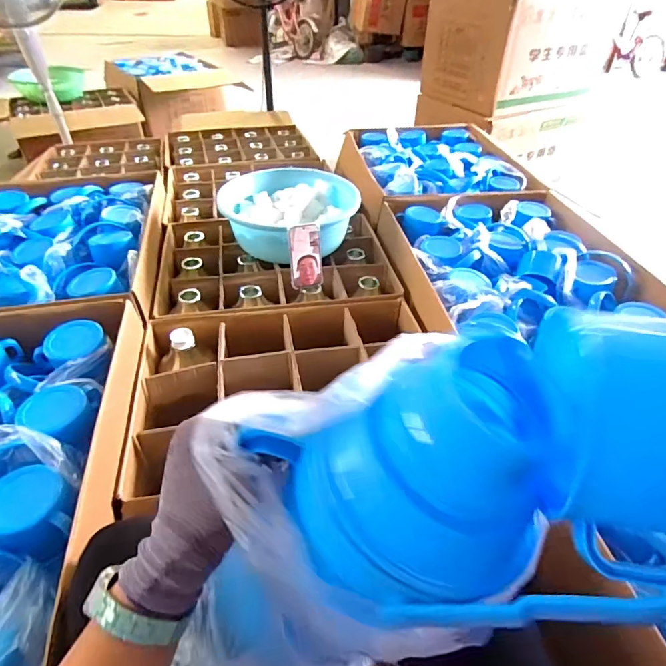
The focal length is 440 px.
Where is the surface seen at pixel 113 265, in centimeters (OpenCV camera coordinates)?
(-54.4, -16.8, 109.1)

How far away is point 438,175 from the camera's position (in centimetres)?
152.2

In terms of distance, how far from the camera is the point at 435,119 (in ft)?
7.689

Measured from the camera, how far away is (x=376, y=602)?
247mm

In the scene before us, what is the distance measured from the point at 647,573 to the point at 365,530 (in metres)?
0.134

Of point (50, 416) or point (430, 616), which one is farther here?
point (50, 416)

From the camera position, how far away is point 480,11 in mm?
1974

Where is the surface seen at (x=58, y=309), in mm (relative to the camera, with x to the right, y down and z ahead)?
(-540, -47, 864)

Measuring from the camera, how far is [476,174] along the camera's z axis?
4.931 feet

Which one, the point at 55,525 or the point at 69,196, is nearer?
the point at 55,525

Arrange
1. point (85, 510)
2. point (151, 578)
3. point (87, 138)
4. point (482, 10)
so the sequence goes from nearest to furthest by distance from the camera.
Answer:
1. point (151, 578)
2. point (85, 510)
3. point (482, 10)
4. point (87, 138)

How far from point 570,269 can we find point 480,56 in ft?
5.013

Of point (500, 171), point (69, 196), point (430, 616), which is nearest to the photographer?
point (430, 616)

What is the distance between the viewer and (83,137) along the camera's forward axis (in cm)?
218.9

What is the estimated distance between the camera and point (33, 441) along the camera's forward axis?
2.045ft

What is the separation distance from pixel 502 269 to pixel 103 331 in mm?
925

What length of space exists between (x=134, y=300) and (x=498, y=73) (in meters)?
1.926

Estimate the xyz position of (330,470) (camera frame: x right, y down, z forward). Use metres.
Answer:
(-0.001, 0.077, 0.246)

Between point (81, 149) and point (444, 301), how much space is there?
1753mm

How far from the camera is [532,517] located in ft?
0.778

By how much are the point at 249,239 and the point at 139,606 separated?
0.957 meters

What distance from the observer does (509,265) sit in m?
1.133
